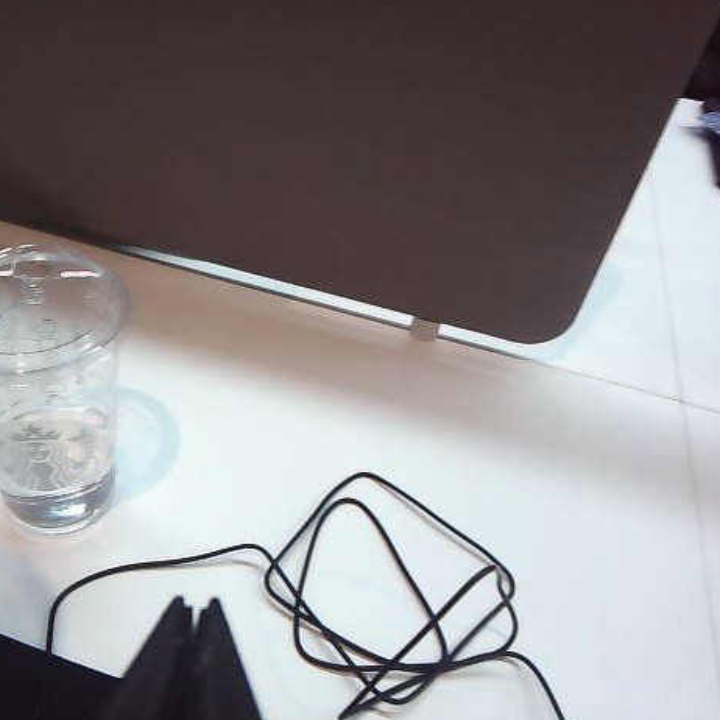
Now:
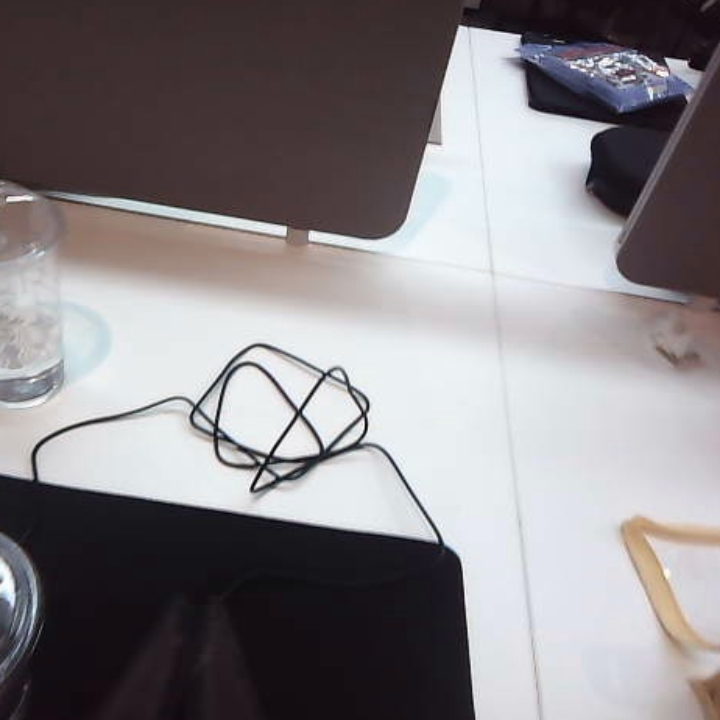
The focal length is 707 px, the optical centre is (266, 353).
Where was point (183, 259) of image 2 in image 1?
[280, 345]
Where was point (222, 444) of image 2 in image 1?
[304, 627]
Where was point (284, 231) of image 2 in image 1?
[408, 320]
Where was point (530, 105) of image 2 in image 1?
[719, 185]
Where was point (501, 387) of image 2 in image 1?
[702, 579]
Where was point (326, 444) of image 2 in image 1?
[451, 646]
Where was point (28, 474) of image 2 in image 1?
[41, 639]
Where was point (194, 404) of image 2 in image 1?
[272, 558]
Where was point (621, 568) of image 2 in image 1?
out of view
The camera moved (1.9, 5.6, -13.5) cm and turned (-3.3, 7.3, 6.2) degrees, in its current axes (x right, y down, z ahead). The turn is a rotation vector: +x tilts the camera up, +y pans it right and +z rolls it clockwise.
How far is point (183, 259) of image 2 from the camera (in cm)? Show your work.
Same point in image 1: (280, 345)
Lens distortion: small
Without the rotation = (280, 345) rotated by (3.3, -7.3, -6.2) degrees = (187, 307)
Disparity in y = 307 - 259 = 48 px
Pixels from centre = 307 - 353 = -46 px
Depth = (focal length * move down - pixels from centre * move ahead) / disparity = (707 * 5.6 - (-46) * (-13.5)) / 48 = (3959.2 - 621) / 48 = 3338.2 / 48 = 69.5 cm
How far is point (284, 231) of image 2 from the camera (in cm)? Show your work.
Same point in image 1: (408, 320)
Lens distortion: small
Without the rotation = (408, 320) rotated by (3.3, -7.3, -6.2) degrees = (310, 270)
Disparity in y = 270 - 231 = 39 px
Pixels from centre = 270 - 353 = -83 px
Depth = (focal length * move down - pixels from centre * move ahead) / disparity = (707 * 5.6 - (-83) * (-13.5)) / 39 = (3959.2 - 1120.5) / 39 = 2838.7 / 39 = 72.8 cm
